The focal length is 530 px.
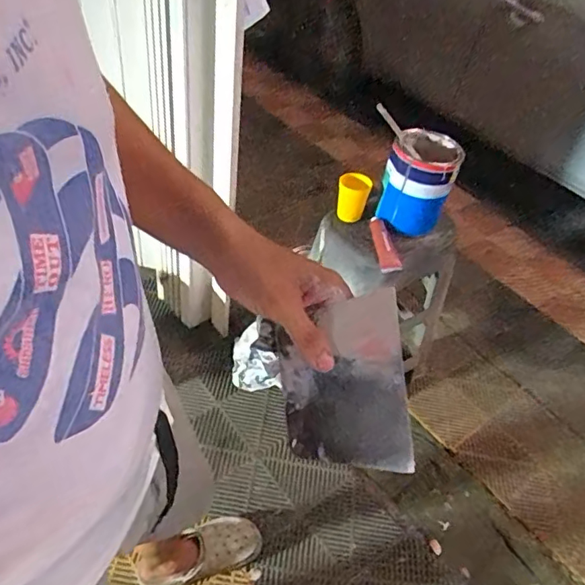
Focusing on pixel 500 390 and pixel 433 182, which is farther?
pixel 500 390

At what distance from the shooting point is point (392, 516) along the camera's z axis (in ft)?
4.804

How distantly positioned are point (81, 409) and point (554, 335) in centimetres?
229.8

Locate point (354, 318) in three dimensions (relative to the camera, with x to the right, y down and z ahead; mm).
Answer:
(51, 21, 433)

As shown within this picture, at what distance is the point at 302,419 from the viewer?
444 millimetres

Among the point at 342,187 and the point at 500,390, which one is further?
the point at 500,390

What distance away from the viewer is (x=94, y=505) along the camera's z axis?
1.300ft

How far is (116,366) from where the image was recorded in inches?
14.57

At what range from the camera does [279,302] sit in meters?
0.404

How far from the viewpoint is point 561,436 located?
1.823 metres

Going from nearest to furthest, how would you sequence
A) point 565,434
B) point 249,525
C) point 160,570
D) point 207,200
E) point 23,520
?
point 23,520 → point 207,200 → point 160,570 → point 249,525 → point 565,434

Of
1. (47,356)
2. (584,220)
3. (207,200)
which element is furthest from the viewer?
(584,220)

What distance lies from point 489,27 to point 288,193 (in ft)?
3.900

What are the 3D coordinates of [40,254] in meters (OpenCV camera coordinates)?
(-0.135, -0.020, 0.284)

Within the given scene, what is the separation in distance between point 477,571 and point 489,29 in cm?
214.4

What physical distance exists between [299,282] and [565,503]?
5.001 ft

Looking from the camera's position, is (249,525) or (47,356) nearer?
(47,356)

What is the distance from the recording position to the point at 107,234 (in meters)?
0.352

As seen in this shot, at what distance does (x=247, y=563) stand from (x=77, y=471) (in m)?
1.092

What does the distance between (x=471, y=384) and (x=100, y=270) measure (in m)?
1.751

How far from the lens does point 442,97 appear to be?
265.8 centimetres

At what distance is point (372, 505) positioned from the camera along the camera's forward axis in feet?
4.868

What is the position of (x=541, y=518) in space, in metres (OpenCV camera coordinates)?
(0.700, 0.636, 1.492)
